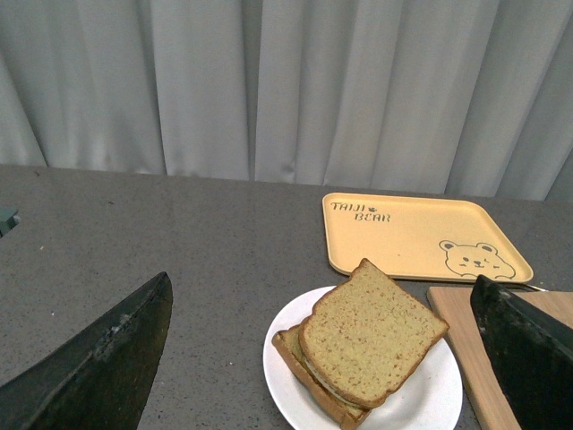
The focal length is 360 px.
With the gripper as reference, the plate located at (426, 403) sits to the right.
The distance between the lens and the plate located at (426, 403) is 340 mm.
